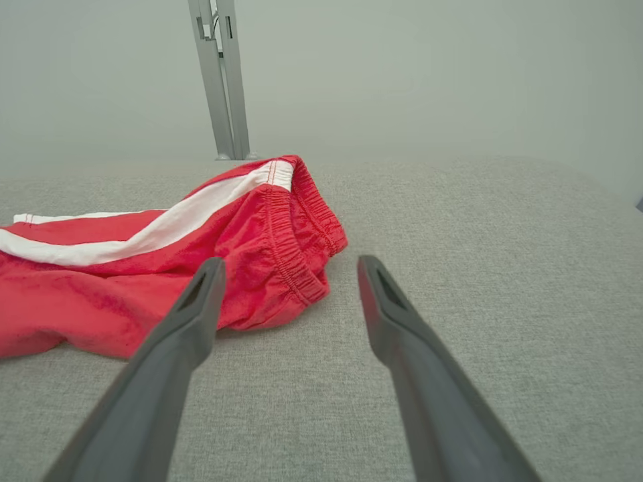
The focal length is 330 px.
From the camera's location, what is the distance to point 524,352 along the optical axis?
0.760 feet

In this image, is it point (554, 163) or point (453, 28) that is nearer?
point (554, 163)

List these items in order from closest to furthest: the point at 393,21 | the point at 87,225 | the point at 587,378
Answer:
the point at 587,378
the point at 87,225
the point at 393,21

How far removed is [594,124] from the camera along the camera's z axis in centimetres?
73.1

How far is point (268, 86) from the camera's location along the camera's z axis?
0.642 metres

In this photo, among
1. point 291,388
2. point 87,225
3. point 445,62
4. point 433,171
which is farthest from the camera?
point 445,62

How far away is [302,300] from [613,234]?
1.038 ft

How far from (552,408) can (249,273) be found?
19.7 centimetres

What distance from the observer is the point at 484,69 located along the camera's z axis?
650 millimetres

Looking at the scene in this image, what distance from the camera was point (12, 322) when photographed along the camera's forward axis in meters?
0.188

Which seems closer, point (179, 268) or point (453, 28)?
point (179, 268)

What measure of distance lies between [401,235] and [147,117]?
0.618 meters

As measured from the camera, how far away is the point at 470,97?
2.238 ft

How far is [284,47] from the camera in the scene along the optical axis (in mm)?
601

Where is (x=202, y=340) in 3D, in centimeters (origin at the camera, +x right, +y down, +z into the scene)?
(-3.0, 2.5, 8.0)

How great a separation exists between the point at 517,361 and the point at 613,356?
68mm

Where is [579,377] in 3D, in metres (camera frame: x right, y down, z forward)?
(0.161, 0.085, 0.223)

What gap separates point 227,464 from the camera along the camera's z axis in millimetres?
170

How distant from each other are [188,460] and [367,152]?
675mm

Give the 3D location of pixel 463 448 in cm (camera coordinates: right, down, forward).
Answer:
(2.4, 3.6, 5.9)

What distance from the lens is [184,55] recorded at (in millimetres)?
593

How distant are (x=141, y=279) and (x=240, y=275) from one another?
0.076 m

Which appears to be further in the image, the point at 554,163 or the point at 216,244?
the point at 554,163
